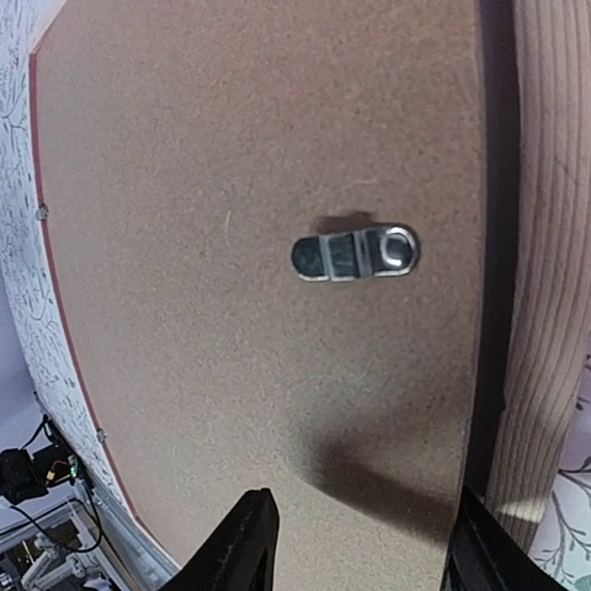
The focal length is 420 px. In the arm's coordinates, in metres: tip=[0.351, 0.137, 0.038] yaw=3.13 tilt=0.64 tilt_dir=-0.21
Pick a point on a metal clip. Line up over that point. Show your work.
Metal clip: pixel (381, 251)
Where the gripper would land: (395, 466)
Error right in the image: about -0.005 m
Error up in the image: about 0.058 m
Image right, in the arm's axes = (cos(yaw), sin(yaw)) = (cos(3.13), sin(3.13)) = (-1.000, 0.012)
Image up, in the arm's axes = (-sin(yaw), cos(yaw)) = (-0.012, -1.000)
Move = error right * image right + error up * image up = -0.005 * (-1.000, 0.012) + 0.058 * (-0.012, -1.000) = (0.004, -0.058) m
Goal = tip + move = (0.351, 0.137) + (0.004, -0.058) = (0.355, 0.079) m
Distance to move = sqrt(0.004^2 + (-0.058)^2) = 0.058 m
Lined up to begin with (within 0.02 m)? 0.058 >= 0.02, so no
